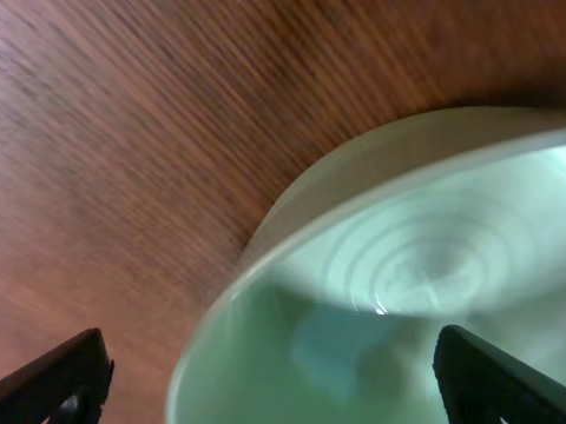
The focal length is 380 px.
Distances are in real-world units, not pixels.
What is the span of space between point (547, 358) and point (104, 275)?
0.14m

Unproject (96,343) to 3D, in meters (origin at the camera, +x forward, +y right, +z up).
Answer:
(0.089, -0.044, -0.031)

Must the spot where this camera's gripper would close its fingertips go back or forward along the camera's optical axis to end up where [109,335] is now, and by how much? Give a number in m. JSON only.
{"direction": "forward", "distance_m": 0.029}

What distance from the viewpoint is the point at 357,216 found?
0.318 feet

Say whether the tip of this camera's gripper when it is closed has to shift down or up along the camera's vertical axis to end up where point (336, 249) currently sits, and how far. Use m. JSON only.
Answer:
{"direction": "up", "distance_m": 0.024}

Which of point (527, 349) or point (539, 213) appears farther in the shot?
point (527, 349)

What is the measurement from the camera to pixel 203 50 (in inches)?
3.14

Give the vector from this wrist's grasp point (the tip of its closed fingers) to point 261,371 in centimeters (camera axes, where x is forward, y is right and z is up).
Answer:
(0.8, -0.3, -0.9)

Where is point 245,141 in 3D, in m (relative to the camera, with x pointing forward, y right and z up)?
(0.089, -0.009, 0.016)

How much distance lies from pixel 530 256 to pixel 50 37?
127 millimetres

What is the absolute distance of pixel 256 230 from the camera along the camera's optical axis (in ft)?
0.32

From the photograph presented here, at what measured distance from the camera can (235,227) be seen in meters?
0.10

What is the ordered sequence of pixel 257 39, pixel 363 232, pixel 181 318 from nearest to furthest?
1. pixel 257 39
2. pixel 363 232
3. pixel 181 318

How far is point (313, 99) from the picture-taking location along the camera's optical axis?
84mm

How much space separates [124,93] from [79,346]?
2.23 inches

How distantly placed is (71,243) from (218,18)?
0.239 feet

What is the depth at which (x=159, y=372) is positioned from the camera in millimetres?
134

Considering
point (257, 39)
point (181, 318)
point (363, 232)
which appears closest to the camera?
point (257, 39)

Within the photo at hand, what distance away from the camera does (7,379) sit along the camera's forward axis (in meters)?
0.07

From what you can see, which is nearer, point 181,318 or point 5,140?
point 5,140

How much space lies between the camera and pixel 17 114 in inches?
3.45

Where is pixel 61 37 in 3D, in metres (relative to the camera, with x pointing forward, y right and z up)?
(0.079, -0.046, 0.037)

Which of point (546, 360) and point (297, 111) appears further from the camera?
point (546, 360)

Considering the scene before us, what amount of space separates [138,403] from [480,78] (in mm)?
153

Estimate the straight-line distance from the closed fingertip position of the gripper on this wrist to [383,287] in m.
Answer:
0.04

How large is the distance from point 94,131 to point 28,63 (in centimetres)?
1.9

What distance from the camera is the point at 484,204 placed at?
0.10m
